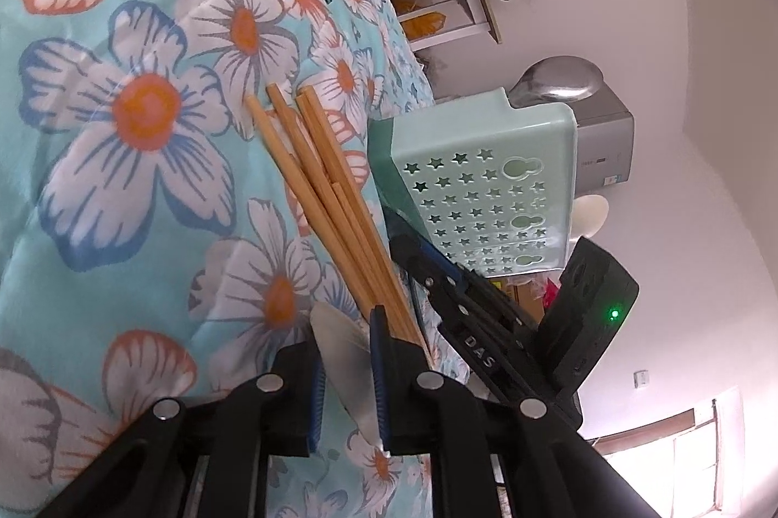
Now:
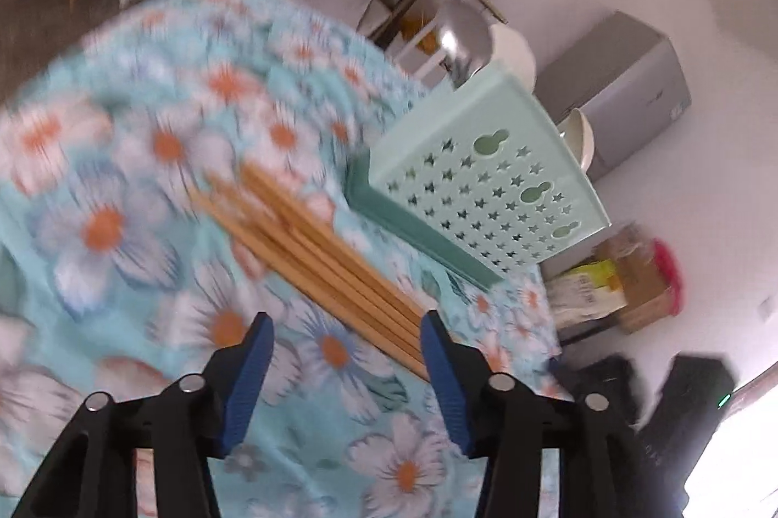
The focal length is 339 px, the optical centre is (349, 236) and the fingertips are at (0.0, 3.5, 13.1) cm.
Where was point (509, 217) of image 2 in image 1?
[491, 232]
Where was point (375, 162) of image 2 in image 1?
[400, 137]
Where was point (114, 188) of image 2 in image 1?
[171, 55]
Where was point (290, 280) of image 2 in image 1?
[325, 243]
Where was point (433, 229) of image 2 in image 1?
[421, 217]
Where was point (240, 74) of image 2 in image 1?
out of view
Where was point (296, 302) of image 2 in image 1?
[329, 271]
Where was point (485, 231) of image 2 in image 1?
[464, 236]
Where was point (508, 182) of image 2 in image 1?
[510, 204]
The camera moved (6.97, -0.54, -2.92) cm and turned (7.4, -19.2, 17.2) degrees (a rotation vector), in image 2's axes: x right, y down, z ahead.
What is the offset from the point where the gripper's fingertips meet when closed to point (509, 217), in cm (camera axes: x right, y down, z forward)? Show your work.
Same point in image 1: (491, 232)
Lens distortion: small
With the camera's turn undone = (491, 232) rotated by (-7.4, 19.2, -17.2) degrees = (648, 208)
Parallax in x = 648 − 509 = 139 px
Pixels from centre = 648 − 349 = 299 px
Depth = (focal length × move right − pixels from centre × move ahead) / parallax = (339 × 6.97 − 299 × (-2.92)) / 139 = (2362.83 − (-873.08)) / 139 = 3235.91 / 139 = 23.3 cm
Right of the camera ≈ 12.0 cm
Down from the camera ≈ -1.4 cm
Offset = (right, down, depth) − fingertips = (12.0, -1.4, 23.3) − (0.0, 3.5, 13.1) = (12.0, -4.9, 10.2) cm
Between the fingers? no
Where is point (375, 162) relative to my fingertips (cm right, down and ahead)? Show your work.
Same point in image 1: (400, 137)
Lens distortion: small
With the camera's turn undone = (400, 137) rotated by (-7.4, 19.2, -17.2) degrees = (493, 147)
Parallax in x = 493 − 375 = 118 px
Pixels from centre = 493 − 349 = 144 px
Depth = (focal length × move right − pixels from centre × move ahead) / parallax = (339 × 6.97 − 144 × (-2.92)) / 118 = (2362.83 − (-420.48)) / 118 = 2783.31 / 118 = 23.6 cm
Right of the camera = (x − centre x) × depth / focal length = (375 − 349) × 23.6 / 339 = 1.8 cm
Down from the camera = (y − centre y) × depth / focal length = (162 − 236) × 23.6 / 339 = -5.2 cm
Offset = (right, down, depth) − fingertips = (1.8, -5.2, 23.6) − (0.0, 3.5, 13.1) = (1.8, -8.7, 10.5) cm
Between the fingers? no
